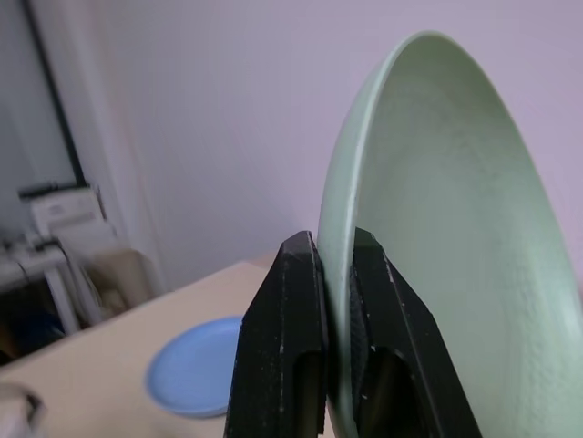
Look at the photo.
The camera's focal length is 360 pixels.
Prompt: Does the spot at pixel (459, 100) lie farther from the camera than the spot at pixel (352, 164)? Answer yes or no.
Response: Yes

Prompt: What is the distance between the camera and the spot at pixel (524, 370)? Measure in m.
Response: I'd say 0.169 meters.

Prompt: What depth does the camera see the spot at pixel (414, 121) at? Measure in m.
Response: 0.140 meters or so.

